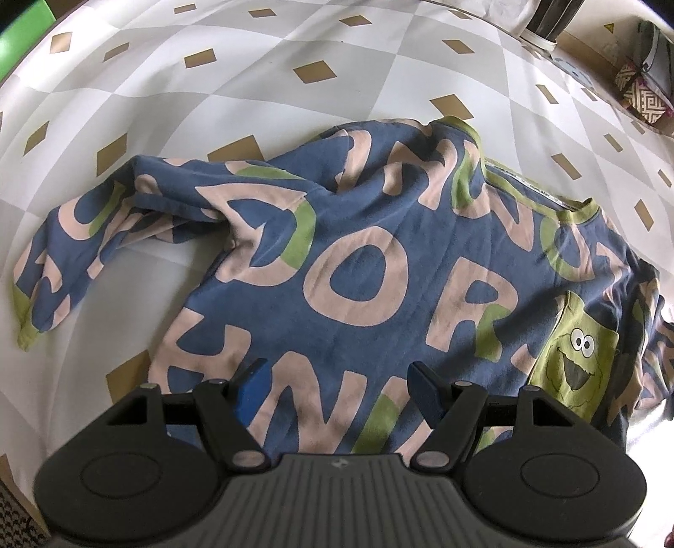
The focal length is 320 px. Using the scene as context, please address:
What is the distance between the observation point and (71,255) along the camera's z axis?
18.1cm

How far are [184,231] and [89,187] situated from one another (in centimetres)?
16.4

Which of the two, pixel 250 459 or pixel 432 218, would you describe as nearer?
pixel 250 459

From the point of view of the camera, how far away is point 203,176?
175 millimetres

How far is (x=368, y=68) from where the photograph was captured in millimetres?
320

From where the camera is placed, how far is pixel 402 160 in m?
0.222

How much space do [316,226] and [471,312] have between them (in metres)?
0.115

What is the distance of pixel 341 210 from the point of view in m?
0.196

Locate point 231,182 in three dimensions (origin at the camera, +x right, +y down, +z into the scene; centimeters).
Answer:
(-6.7, -6.8, 17.9)

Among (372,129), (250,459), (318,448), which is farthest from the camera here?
(372,129)

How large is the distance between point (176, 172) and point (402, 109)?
247 mm

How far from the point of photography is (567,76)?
43.5cm

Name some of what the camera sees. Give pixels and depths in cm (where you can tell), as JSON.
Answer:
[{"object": "patterned box", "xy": [641, 93]}, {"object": "checkered table cover", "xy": [253, 84], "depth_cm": 29.2}, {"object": "green monster pocket", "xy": [576, 358], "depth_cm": 19.4}, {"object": "blue sweatshirt", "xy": [371, 270], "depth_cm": 19.5}]

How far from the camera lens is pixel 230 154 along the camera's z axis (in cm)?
23.1

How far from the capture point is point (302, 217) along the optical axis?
0.192 meters

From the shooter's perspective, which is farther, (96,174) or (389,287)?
(96,174)

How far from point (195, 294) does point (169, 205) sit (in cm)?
6.0

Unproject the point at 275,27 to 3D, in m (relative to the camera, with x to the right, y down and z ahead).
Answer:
(-0.101, -0.420, 0.358)
